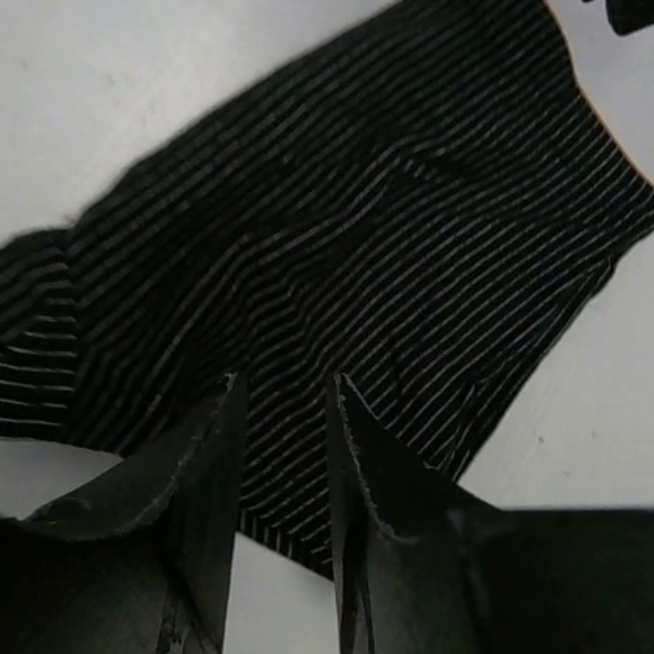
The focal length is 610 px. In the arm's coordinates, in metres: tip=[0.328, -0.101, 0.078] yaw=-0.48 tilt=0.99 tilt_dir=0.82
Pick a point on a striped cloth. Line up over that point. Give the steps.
Striped cloth: at (403, 209)
Where the gripper would land: (216, 371)
Error right in the picture ≈ 0.073 m
Error up in the picture ≈ 0.064 m
Picture right, in the arm's axes = (cos(yaw), sin(yaw)) = (cos(-0.48), sin(-0.48)) = (0.887, -0.462)
Picture up, in the arm's axes = (-sin(yaw), cos(yaw)) = (0.462, 0.887)
Move = error right * picture right + error up * picture up = 0.073 * (0.887, -0.462) + 0.064 * (0.462, 0.887) = (0.094, 0.023) m
Goal = tip + move = (0.328, -0.101) + (0.094, 0.023) = (0.422, -0.078) m
Distance to move = sqrt(0.094^2 + 0.023^2) = 0.097 m
Lined up before moving (within 0.02 m)? 0.097 >= 0.02, so no
